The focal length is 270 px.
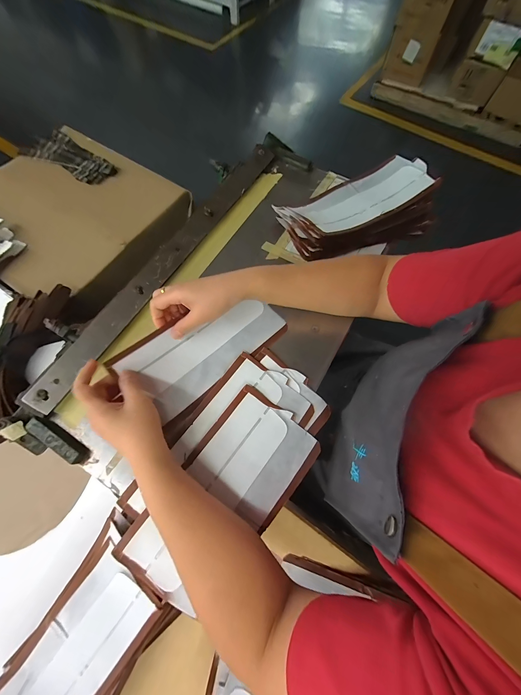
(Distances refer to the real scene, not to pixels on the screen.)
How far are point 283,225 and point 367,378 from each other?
278 millimetres

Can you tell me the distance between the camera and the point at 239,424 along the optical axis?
339mm

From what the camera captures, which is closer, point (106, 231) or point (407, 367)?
point (407, 367)

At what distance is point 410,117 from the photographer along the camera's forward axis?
192.7 centimetres

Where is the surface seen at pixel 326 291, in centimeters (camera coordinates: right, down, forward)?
(8.8, -7.5, 35.2)

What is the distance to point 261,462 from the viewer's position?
1.053 ft

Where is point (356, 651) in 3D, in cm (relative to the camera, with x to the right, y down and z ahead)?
(6.2, 19.6, 17.1)

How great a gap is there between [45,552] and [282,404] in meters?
0.420

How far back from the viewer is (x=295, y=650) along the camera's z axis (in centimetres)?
19.9

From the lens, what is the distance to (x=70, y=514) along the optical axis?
0.413 m

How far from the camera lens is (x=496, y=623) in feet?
0.444

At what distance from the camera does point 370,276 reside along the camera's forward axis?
342mm

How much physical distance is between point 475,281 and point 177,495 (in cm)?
33.5

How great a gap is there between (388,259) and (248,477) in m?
0.327

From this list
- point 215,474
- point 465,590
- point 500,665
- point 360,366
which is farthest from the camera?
point 360,366

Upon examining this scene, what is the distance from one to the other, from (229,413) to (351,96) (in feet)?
8.303

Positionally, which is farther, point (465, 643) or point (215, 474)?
point (215, 474)

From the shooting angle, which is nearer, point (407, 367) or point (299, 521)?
point (407, 367)

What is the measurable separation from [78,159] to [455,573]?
3.445ft

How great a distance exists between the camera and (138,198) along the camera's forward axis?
0.651m

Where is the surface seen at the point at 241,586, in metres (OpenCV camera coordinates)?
(-0.017, 0.214, 0.237)

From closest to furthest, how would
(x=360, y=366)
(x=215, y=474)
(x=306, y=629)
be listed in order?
(x=306, y=629), (x=215, y=474), (x=360, y=366)

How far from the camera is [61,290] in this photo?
1.771 ft
